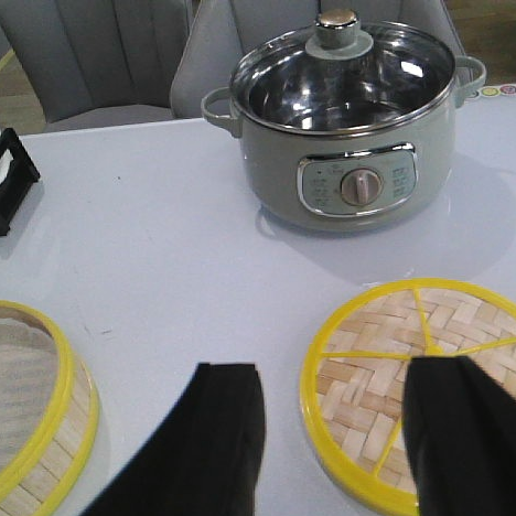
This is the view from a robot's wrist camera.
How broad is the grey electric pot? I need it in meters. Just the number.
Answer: 0.251
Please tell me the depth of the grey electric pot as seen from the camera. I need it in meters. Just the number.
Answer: 0.503
